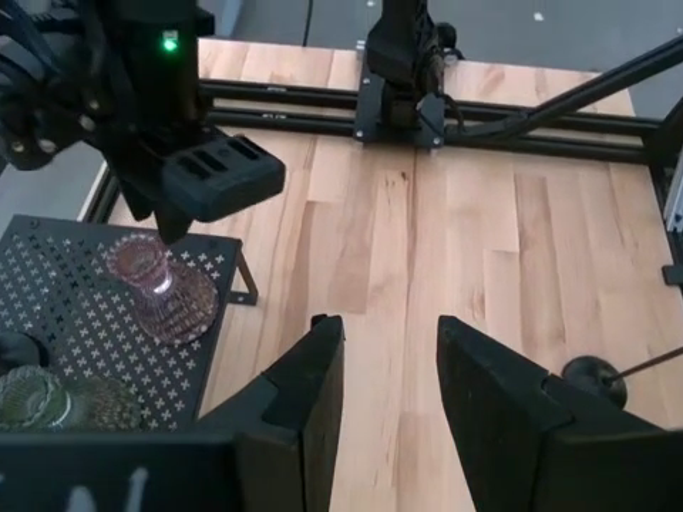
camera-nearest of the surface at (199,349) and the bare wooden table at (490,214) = the surface at (199,349)
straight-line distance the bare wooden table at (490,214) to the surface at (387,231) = 14 cm
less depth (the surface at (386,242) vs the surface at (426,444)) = the surface at (426,444)
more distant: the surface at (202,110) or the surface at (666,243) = the surface at (666,243)
